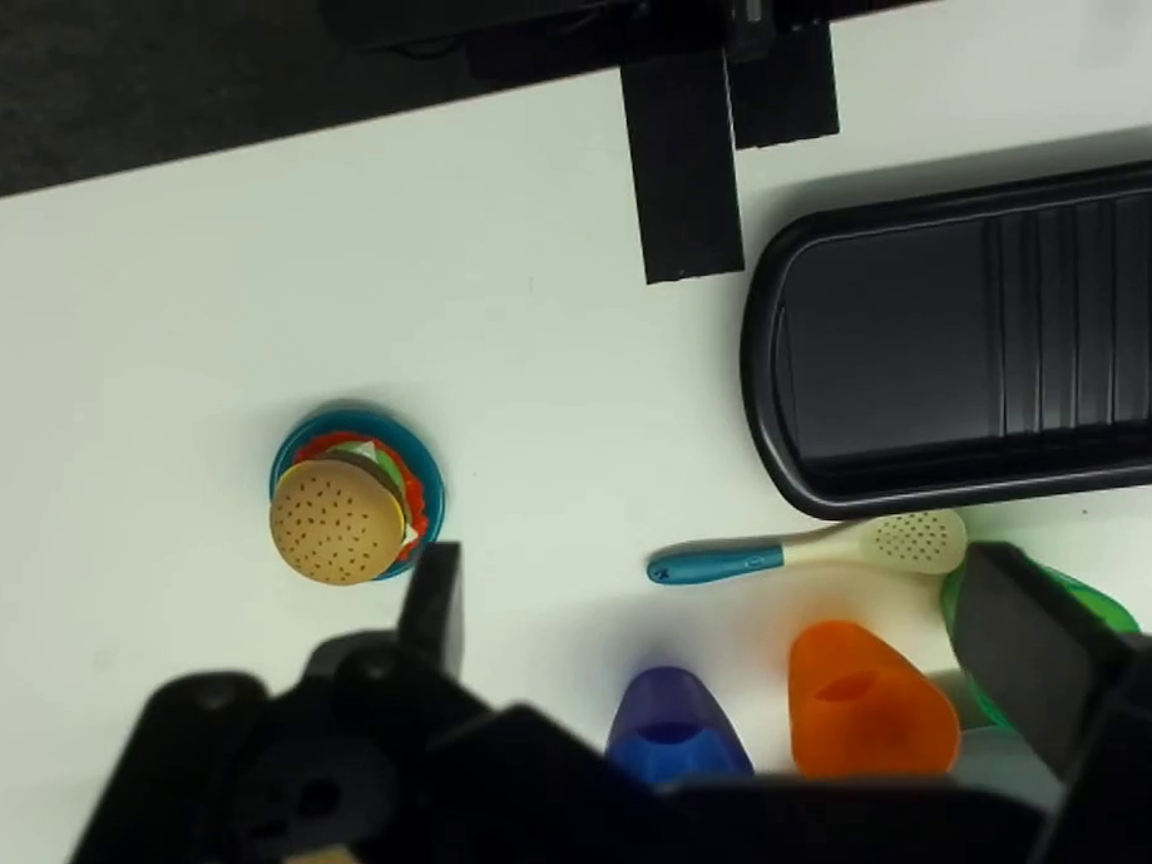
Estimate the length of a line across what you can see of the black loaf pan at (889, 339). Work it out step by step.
Real span: about 15.3 cm
Opposite edges: (1007, 183), (1049, 494)
Span in the image = sqrt((1049 - 1007)^2 + (494 - 183)^2) = 314 px
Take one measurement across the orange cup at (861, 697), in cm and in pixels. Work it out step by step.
Real span: about 7.5 cm
Opposite edges: (787, 699), (945, 696)
Span in the image = sqrt((945 - 787)^2 + (699 - 696)^2) = 158 px
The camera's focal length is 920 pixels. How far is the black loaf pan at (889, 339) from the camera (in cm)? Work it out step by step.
Depth = focal length * real span / span in the image = 920 * 15.3 / 314 = 44.8 cm
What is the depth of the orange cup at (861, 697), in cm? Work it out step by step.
Depth = focal length * real span / span in the image = 920 * 7.5 / 158 = 43.7 cm
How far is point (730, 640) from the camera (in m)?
0.528
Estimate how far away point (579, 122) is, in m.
0.458
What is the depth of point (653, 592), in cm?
52.3
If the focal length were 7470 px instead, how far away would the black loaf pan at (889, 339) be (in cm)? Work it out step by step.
Depth = focal length * real span / span in the image = 7470 * 15.3 / 314 = 364.0 cm
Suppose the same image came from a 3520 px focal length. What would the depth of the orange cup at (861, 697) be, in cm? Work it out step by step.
Depth = focal length * real span / span in the image = 3520 * 7.5 / 158 = 167.1 cm
